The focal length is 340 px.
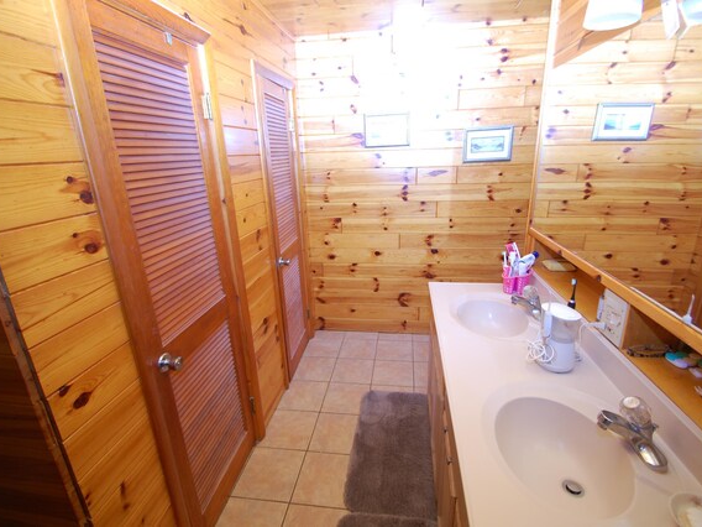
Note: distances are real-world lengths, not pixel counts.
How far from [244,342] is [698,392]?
5.80 feet

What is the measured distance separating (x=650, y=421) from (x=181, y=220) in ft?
5.26

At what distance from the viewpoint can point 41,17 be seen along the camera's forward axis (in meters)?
0.78

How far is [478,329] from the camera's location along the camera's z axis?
1.79 meters

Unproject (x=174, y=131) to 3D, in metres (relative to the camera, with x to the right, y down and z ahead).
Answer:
(-0.65, -0.48, 1.26)

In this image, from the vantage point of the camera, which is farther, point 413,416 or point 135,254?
point 413,416

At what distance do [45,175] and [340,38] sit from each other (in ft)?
7.56

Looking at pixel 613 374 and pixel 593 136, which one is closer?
pixel 613 374

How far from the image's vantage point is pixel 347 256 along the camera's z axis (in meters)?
2.95

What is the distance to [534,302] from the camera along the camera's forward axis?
5.22ft

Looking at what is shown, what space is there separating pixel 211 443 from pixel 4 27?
1547mm

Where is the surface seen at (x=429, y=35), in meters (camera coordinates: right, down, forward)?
(0.56, -1.61, 2.36)

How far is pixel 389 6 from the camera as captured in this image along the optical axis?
211 cm

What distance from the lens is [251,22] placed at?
1.82 m

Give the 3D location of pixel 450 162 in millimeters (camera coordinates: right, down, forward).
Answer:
(772, -777, 2578)

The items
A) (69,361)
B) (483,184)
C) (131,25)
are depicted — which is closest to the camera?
(69,361)

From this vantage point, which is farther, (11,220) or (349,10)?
(349,10)

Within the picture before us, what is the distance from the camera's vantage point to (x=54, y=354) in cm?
82

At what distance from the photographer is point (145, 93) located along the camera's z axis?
112 cm

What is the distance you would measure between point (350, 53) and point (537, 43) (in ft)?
4.25

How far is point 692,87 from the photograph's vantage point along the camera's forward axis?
94cm

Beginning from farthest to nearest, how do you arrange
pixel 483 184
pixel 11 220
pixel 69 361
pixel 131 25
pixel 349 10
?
1. pixel 483 184
2. pixel 349 10
3. pixel 131 25
4. pixel 69 361
5. pixel 11 220

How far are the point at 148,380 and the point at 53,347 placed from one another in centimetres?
34
